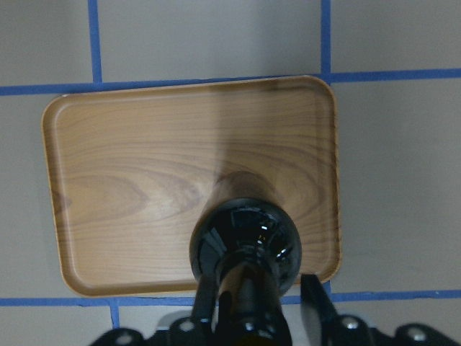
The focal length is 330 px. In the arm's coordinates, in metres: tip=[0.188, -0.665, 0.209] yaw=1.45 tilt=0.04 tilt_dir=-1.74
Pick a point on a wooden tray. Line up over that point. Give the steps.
Wooden tray: at (137, 158)
Where the gripper would land: (250, 206)
Gap right in the image ≈ -0.124 m
Gap up in the image ≈ 0.056 m
Image right, in the arm's axes = (cos(yaw), sin(yaw)) = (cos(1.45), sin(1.45)) = (0.121, 0.993)
Image up, in the arm's axes = (-sin(yaw), cos(yaw)) = (-0.993, 0.121)
Move = gap right × image right + gap up × image up = -0.124 × (0.121, 0.993) + 0.056 × (-0.993, 0.121) = (-0.071, -0.116) m
New position = tip + move = (0.188, -0.665) + (-0.071, -0.116) = (0.117, -0.781) m
Length of the move = √((-0.071)² + (-0.116)²) = 0.136 m
Lined up to begin with (within 0.02 m)? 0.136 ≥ 0.02, so no
